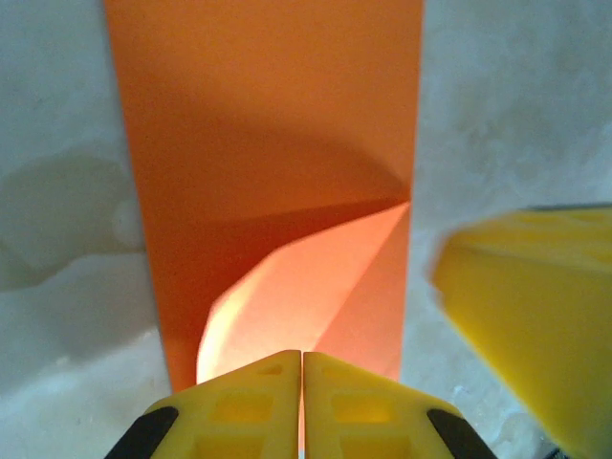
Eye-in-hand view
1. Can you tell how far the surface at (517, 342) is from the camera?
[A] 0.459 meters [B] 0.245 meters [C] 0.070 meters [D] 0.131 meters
C
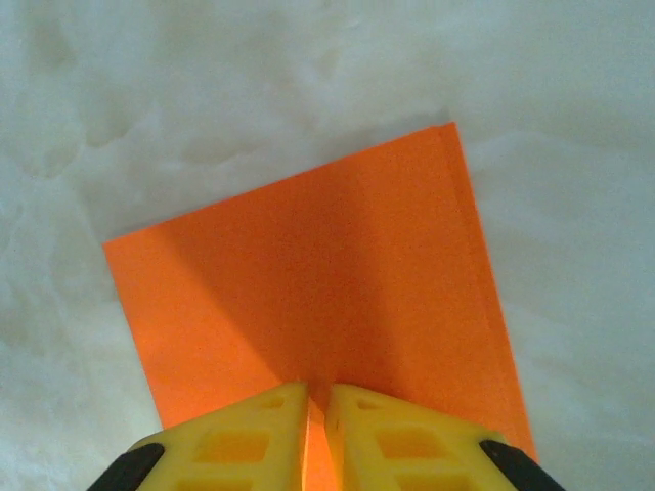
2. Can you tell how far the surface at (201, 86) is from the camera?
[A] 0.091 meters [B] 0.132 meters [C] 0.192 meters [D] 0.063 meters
A
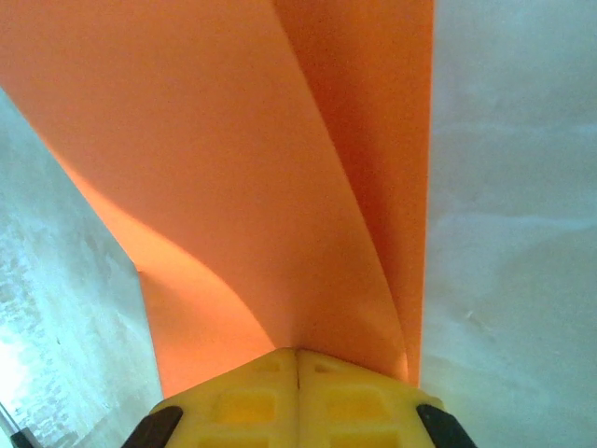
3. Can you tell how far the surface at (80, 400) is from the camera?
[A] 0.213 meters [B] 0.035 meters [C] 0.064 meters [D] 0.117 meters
A
